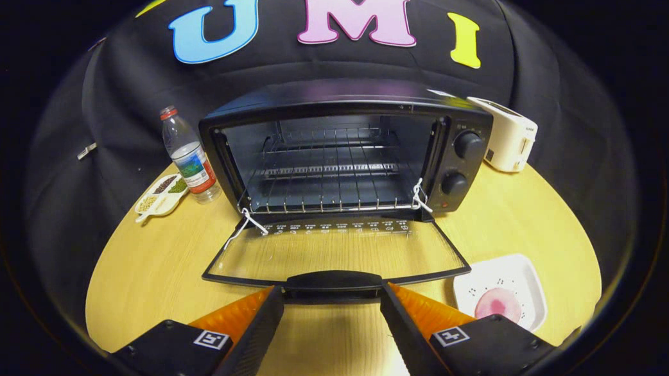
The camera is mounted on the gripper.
farther from viewpoint the point at (335, 334) vs the point at (250, 208): point at (250, 208)
estimated 3D distance, the point at (239, 110) to the point at (335, 334) (centimeters): 31
the point at (286, 222) z distance from camera (centimeters): 32
sensor-to-point at (239, 110) distance (centimeters): 19
the point at (490, 273) depth from viewpoint (centimeters): 20
